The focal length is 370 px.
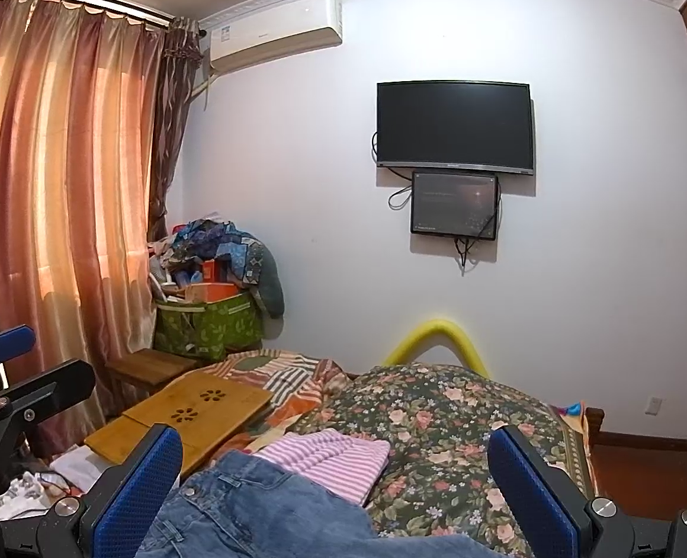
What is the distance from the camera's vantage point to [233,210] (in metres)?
2.115

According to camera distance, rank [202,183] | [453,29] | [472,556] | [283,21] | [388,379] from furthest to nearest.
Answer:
1. [202,183]
2. [283,21]
3. [453,29]
4. [388,379]
5. [472,556]

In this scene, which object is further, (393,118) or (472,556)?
(393,118)

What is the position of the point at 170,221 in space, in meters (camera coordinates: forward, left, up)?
(2.184, 1.123, 0.406)

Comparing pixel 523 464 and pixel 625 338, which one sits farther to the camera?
pixel 625 338

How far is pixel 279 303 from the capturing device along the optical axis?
1988 mm

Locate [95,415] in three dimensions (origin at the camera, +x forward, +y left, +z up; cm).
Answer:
(138.3, 121.7, -62.3)

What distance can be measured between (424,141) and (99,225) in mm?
1675

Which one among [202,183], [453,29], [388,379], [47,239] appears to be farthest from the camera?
[202,183]

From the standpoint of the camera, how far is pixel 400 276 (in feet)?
5.868

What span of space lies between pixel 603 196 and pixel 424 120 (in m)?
0.911

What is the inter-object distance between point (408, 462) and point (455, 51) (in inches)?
70.55

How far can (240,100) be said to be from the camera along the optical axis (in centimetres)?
201.2

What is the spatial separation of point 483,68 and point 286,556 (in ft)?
6.354

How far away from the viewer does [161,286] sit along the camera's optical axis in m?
1.840

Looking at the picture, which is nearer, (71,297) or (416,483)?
(416,483)

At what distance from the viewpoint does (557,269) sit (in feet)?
4.883

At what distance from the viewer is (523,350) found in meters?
1.593

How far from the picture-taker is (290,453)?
0.631 meters

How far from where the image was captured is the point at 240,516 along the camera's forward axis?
439mm

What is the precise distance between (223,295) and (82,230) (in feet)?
2.744

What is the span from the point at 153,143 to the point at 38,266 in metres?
1.073

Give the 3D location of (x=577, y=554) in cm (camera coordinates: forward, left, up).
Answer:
(5.5, -5.8, -6.3)
